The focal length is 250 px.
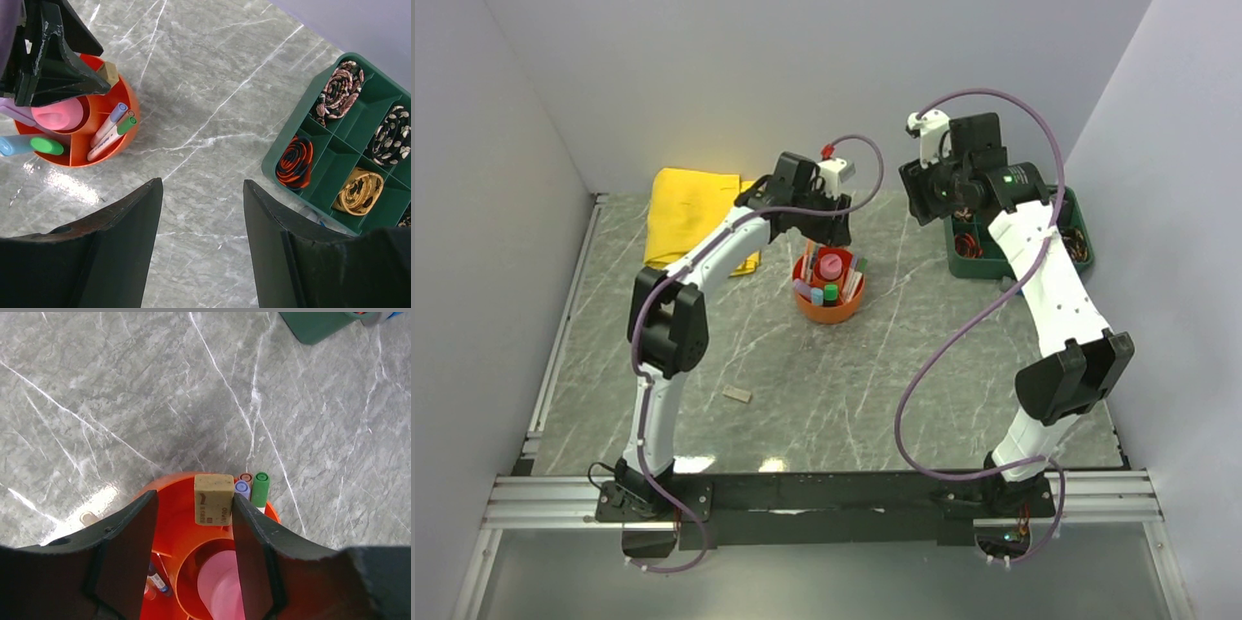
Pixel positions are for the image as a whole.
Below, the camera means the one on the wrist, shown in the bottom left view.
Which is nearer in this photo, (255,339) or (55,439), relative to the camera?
(55,439)

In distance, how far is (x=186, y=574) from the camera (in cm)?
18.3

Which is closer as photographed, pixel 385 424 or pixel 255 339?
pixel 255 339

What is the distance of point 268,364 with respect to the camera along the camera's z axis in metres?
0.323

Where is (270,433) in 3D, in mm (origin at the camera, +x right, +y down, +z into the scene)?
(84, -44, 322)

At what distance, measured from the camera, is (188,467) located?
295 millimetres

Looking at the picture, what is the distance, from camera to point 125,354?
27.8 centimetres

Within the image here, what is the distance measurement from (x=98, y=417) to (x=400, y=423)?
1.401 ft

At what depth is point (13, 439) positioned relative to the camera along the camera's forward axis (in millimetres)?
250

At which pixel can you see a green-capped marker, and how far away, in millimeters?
[261,487], 192 millimeters

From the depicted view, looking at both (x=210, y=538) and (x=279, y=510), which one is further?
(x=279, y=510)

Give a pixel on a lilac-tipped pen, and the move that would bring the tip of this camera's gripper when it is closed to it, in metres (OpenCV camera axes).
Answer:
[242, 487], offset (0.033, -0.004, 0.034)

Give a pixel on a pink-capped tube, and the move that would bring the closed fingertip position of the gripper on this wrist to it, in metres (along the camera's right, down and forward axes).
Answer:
(218, 588), offset (0.014, 0.053, -0.003)

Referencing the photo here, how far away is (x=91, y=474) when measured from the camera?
268 mm

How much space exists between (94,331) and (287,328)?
24.1cm

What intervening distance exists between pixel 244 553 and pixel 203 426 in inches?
8.41

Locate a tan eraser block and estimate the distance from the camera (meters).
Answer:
(213, 499), 0.140 meters

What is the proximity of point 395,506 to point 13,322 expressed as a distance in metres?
0.536

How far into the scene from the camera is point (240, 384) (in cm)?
31.3

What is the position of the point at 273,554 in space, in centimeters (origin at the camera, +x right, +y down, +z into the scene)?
(1.8, 2.3, 6.5)

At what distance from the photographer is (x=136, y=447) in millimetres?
280
